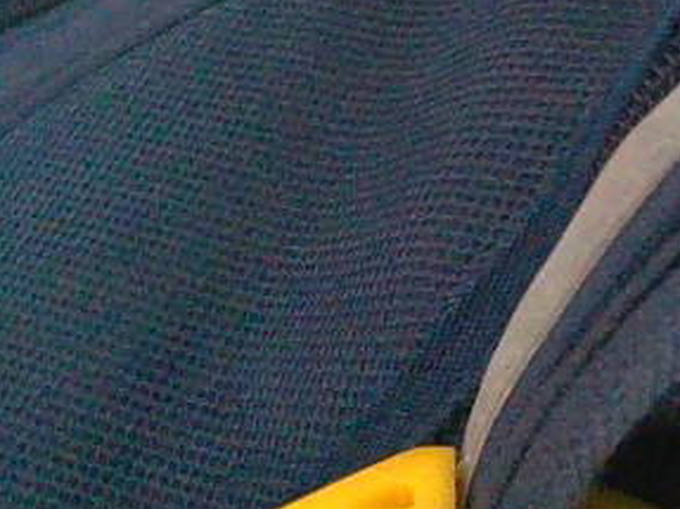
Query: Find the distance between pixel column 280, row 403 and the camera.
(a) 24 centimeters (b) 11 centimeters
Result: b
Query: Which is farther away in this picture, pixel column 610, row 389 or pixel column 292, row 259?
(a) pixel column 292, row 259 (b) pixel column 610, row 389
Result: a
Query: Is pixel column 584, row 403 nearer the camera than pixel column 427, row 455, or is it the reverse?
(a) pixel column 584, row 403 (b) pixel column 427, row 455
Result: a
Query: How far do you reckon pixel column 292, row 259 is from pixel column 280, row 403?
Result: 2 centimeters.
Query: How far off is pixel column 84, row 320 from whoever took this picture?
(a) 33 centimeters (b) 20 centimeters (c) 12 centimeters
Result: c
